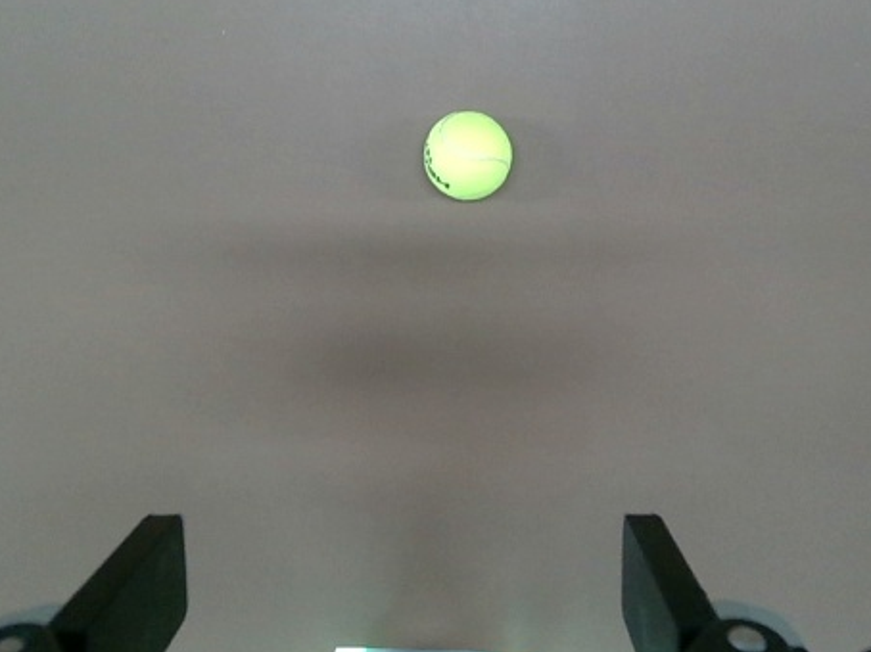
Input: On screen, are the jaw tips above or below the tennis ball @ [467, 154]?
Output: In the photo, the jaw tips are below the tennis ball @ [467, 154].
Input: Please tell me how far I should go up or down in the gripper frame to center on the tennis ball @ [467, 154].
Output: Go 95 mm up.
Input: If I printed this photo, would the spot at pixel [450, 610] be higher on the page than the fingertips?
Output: No.
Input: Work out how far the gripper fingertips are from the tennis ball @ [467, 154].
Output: Looks like 387 mm.
